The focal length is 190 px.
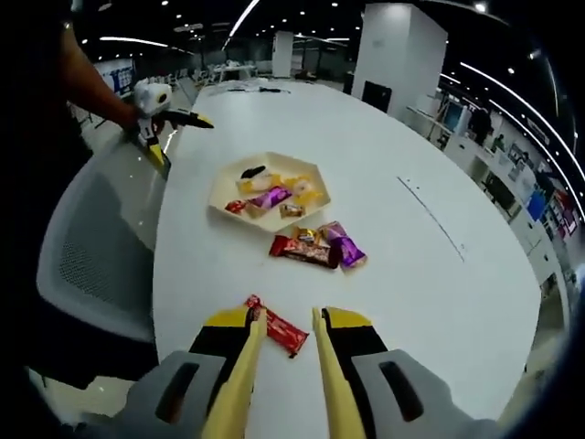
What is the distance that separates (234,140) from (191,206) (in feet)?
0.916

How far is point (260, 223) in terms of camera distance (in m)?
0.306

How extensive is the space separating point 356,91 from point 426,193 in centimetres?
313.6

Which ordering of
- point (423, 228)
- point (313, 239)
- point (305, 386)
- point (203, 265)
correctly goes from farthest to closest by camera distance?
point (423, 228)
point (313, 239)
point (203, 265)
point (305, 386)

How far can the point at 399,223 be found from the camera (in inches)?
13.60

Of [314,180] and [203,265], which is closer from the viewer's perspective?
[203,265]

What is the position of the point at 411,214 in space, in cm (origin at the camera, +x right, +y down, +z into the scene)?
(27.4, -2.1, 36.9)

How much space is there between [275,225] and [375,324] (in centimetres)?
21.1

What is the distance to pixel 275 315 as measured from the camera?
20.6 cm

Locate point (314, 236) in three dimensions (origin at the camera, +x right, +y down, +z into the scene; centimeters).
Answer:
(3.9, 1.9, 29.5)

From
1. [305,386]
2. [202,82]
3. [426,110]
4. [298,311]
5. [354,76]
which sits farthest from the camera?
[202,82]

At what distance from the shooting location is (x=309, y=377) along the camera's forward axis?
0.168 meters

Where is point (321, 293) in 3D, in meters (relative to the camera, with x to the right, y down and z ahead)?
(0.042, 0.092, 0.242)

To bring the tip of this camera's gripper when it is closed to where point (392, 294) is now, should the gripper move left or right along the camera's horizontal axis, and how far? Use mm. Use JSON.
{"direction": "right", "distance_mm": 142}

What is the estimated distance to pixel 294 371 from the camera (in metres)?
0.172

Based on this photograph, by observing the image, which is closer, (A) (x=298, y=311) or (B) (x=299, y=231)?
(A) (x=298, y=311)

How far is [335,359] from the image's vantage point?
60mm

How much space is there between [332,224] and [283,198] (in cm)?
9.6

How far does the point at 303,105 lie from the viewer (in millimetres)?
846

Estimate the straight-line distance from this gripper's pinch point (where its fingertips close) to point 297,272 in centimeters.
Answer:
13.4

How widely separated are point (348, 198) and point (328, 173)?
8.8 centimetres

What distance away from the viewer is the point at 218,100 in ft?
2.871

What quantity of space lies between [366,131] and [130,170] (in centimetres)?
81.2

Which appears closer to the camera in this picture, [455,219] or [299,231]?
[299,231]

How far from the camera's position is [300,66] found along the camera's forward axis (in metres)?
4.504

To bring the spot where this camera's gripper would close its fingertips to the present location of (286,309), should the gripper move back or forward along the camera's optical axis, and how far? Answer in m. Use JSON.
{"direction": "forward", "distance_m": 0.097}

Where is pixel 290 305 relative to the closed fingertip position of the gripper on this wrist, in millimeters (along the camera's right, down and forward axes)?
(-10, 48, 100)
